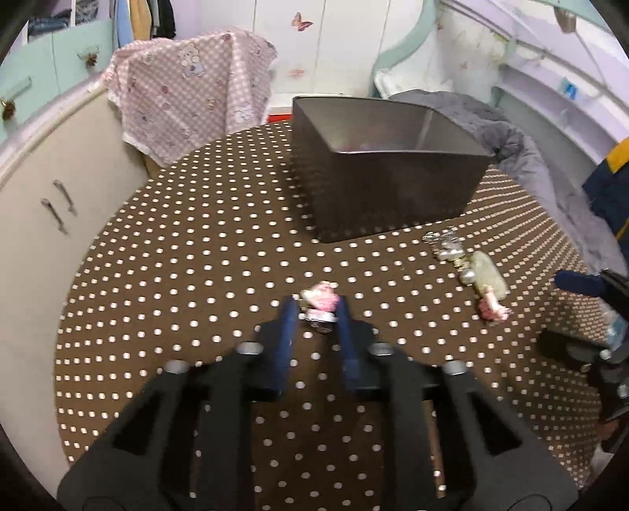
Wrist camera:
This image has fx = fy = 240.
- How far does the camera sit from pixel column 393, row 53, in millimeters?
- Around 1143 millimeters
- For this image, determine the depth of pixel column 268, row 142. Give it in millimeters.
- Around 241 millimeters
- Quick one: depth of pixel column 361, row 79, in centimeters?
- Around 130.2 centimeters
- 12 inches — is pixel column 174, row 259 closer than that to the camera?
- Yes
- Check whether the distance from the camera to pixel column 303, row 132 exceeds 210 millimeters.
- No
